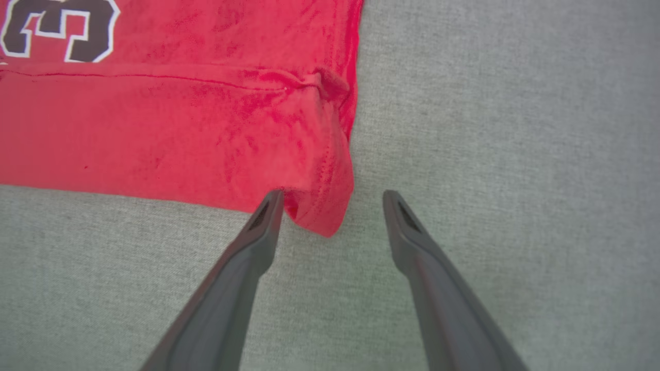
I need to know if the spot at pixel (92, 228) is closer than 30 cm to the camera. (yes/no)
yes
At what distance from the camera does the spot at pixel (51, 232) appear? Answer in a sentence.
It's 13.3 cm away.
How far away from the viewer does the spot at pixel (244, 71) sit? Answer in a sentence.
The camera is 13.1 cm from the spot at pixel (244, 71).
